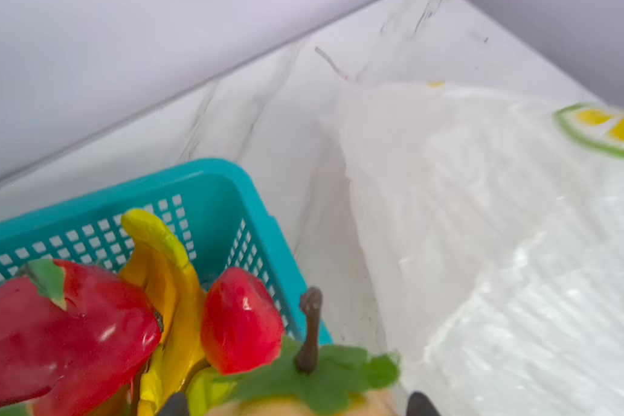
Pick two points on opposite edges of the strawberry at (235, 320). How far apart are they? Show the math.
Physical span ≈ 5.0 cm
Opposite edges: (200, 334), (275, 306)
Apparent span = √((275 − 200)² + (334 − 306)²) = 80 px
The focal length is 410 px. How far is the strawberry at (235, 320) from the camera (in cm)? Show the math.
Distance = focal length × physical span ÷ apparent span = 410 × 5.0 ÷ 80 = 25.6 cm
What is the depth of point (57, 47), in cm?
36.3
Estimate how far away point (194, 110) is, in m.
0.465
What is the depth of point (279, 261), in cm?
27.4
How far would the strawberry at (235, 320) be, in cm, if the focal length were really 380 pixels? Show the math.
Distance = focal length × physical span ÷ apparent span = 380 × 5.0 ÷ 80 = 23.8 cm
